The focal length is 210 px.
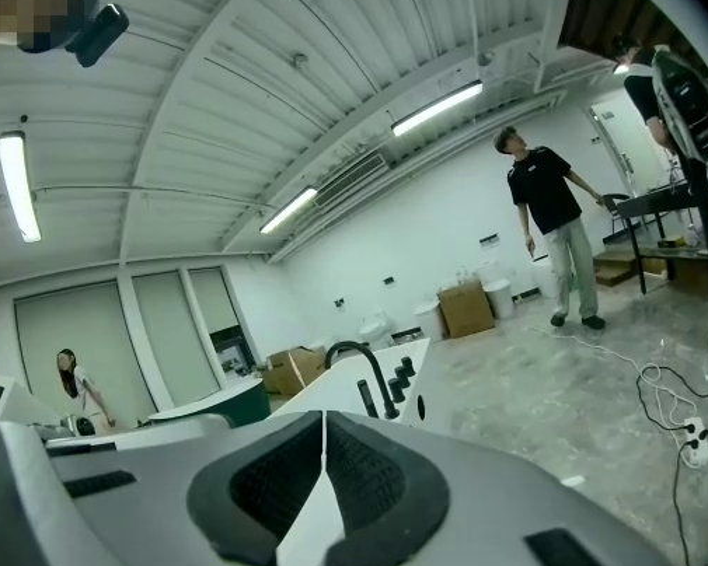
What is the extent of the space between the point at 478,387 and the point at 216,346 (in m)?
3.611

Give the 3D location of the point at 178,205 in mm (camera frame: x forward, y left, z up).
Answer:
(2000, 2072, 1009)

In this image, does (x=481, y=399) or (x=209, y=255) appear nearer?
(x=481, y=399)

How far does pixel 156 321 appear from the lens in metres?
2.215

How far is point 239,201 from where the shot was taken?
2.332 meters

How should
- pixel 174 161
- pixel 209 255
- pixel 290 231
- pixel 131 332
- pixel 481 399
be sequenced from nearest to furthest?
1. pixel 481 399
2. pixel 174 161
3. pixel 131 332
4. pixel 209 255
5. pixel 290 231

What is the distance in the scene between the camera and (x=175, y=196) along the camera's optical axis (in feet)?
6.099

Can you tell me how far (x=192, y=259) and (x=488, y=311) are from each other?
14.555 feet

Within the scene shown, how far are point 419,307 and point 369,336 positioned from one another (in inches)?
34.75

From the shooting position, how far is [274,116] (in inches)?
66.48

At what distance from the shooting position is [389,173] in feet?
10.177

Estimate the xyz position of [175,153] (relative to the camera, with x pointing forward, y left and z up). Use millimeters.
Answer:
(1416, 1587, 1267)

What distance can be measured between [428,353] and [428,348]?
45 mm

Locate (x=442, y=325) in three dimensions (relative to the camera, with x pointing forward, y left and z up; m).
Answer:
(2.765, -1.206, -0.560)

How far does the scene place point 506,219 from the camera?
284.8cm

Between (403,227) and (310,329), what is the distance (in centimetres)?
287.3

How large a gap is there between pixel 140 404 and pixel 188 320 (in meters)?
1.424

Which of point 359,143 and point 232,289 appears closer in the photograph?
point 359,143

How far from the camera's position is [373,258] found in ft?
12.558

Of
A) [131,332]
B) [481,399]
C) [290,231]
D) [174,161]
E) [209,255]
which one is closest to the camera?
[481,399]

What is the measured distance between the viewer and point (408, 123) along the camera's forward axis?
6.776ft

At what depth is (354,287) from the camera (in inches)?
159.31
